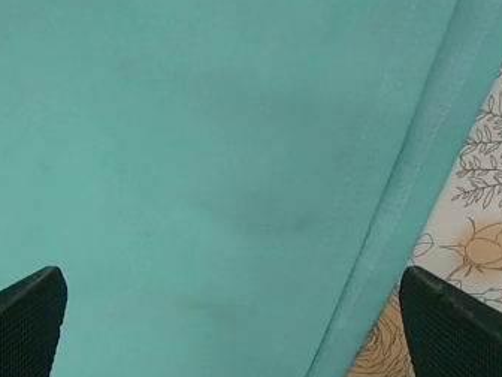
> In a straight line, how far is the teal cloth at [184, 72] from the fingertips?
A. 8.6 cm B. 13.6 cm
B. 13.6 cm
